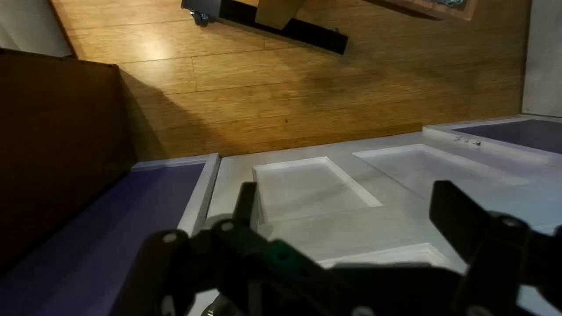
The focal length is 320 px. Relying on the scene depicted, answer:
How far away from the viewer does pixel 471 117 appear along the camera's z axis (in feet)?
4.801

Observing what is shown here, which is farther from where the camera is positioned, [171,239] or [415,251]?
[415,251]

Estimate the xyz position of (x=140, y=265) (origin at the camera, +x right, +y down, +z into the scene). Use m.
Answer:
(-0.043, 0.032, 0.096)

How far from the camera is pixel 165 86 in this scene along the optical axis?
1283mm

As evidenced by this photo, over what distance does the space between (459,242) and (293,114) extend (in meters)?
1.253

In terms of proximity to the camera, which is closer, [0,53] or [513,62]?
[0,53]

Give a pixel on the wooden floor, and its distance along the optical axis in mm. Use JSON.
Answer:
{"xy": [246, 105], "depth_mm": 1337}

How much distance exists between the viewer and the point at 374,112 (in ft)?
4.598

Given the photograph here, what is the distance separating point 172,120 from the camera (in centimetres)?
131.9

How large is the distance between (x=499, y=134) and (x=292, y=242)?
105.7 centimetres

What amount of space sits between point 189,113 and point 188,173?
285 millimetres

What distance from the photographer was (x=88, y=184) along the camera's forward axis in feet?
3.024

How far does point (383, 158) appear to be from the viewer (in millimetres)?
1100

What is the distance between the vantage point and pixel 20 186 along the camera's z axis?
0.657m

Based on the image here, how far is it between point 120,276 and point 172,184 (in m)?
0.530

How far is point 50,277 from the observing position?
1.848ft

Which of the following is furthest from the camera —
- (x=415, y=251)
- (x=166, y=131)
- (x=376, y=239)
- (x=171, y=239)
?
(x=166, y=131)

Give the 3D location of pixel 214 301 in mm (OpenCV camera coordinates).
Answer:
(-91, 188, 428)
